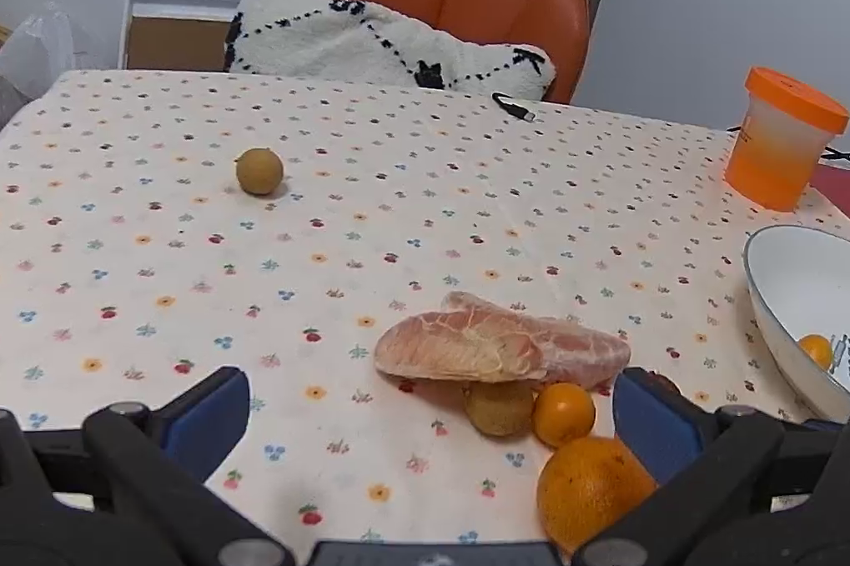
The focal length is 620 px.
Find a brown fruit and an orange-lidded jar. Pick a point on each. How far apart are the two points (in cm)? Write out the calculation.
Brown fruit: pixel (498, 409), depth ≈ 22.1 cm
Orange-lidded jar: pixel (790, 123), depth ≈ 45.6 cm
Offset across the image ≈ 31.5 cm
Depth offset = 45.6 - 22.1 = 23.5 cm
Straight-line distance = √(offset across the image² + depth offset²) = √(31.5² + 23.5²) = 39.3 cm
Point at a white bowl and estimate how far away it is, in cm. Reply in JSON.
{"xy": [813, 282], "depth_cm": 36.1}
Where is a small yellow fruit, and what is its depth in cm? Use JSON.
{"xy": [257, 165], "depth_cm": 33.3}
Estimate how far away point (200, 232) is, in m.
0.300
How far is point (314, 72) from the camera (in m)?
0.826
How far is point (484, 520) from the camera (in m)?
0.196
